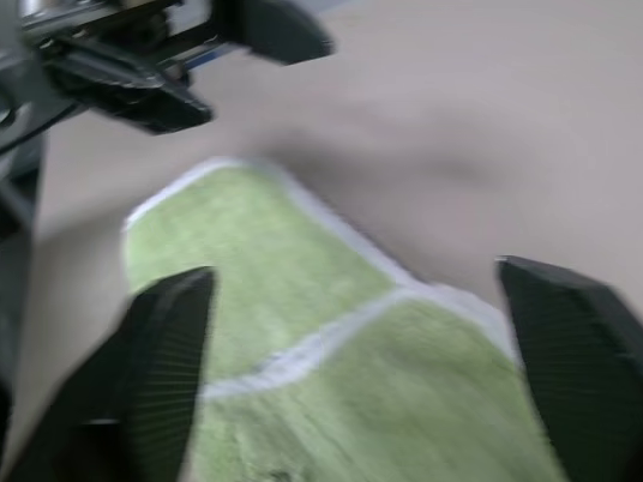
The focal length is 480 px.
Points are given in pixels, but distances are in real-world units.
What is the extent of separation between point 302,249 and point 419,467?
0.415 feet

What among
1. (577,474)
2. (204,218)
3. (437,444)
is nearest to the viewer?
(577,474)

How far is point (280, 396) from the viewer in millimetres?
175

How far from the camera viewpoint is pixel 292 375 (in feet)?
0.591

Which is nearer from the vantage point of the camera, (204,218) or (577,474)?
(577,474)

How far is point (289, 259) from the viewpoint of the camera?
23.9cm

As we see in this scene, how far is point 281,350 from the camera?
0.194 metres

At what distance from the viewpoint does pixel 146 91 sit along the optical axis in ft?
0.531

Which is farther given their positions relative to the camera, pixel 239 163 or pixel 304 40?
pixel 239 163

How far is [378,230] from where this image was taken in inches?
9.49

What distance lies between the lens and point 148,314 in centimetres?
7.4

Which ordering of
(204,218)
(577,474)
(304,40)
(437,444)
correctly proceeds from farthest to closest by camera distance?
1. (204,218)
2. (304,40)
3. (437,444)
4. (577,474)

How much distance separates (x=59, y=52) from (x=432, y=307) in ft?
0.568

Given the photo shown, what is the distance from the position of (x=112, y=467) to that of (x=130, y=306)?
0.085ft

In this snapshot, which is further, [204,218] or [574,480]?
[204,218]

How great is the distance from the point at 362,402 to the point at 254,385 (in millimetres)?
47

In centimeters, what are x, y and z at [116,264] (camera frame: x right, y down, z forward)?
(-12.4, 1.4, 28.3)

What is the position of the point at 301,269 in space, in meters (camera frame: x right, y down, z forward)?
(-0.010, 0.014, 0.230)

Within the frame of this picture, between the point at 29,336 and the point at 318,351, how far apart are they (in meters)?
0.177

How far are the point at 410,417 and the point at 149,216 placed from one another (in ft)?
0.738

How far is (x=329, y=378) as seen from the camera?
0.172 meters

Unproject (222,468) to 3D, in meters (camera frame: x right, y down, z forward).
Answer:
(-0.034, 0.079, 0.161)

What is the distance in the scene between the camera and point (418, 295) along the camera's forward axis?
19.2 cm
